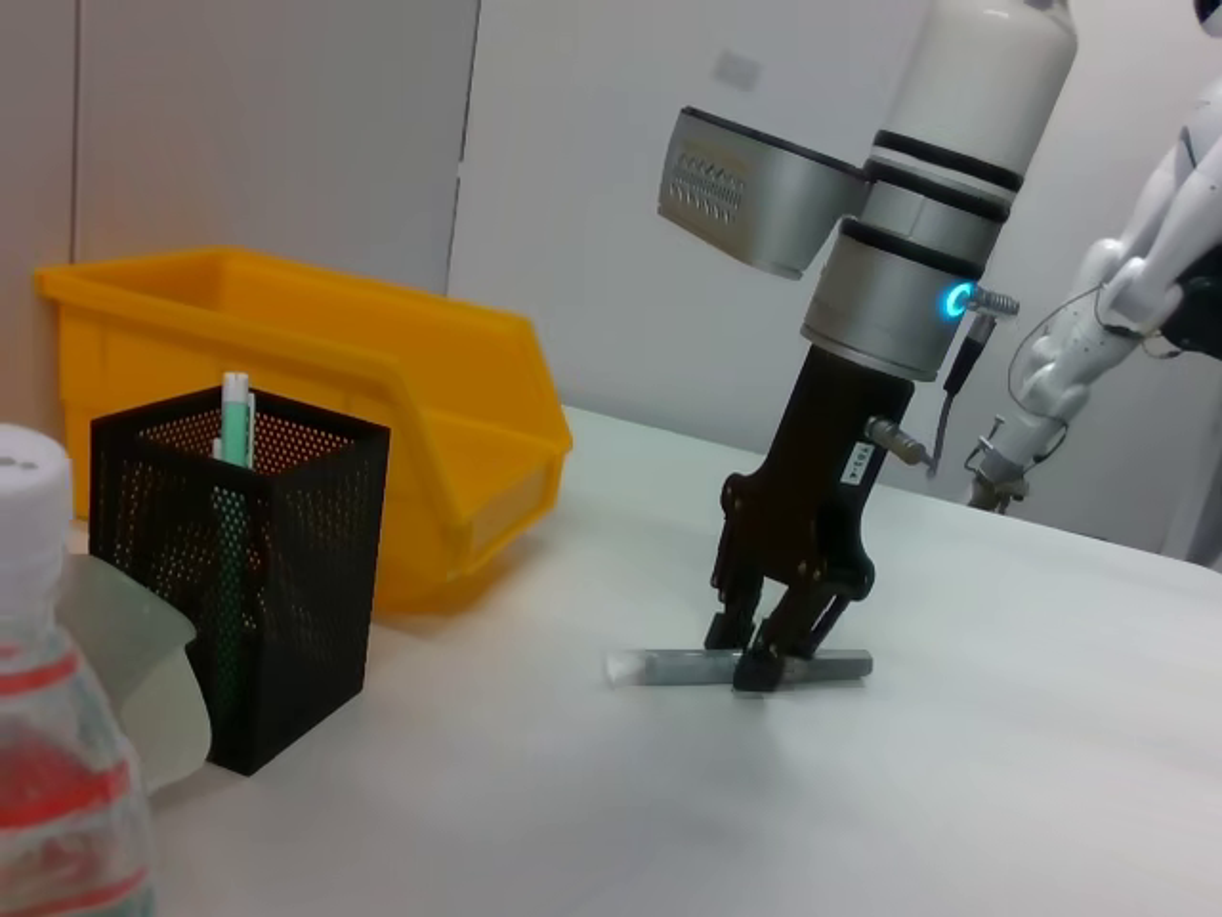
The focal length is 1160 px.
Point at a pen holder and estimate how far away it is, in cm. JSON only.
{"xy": [268, 572], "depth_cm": 37.1}
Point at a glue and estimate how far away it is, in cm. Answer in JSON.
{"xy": [661, 667], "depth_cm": 49.5}
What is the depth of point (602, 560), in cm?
62.4
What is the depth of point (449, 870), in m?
0.368
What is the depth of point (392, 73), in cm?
77.0
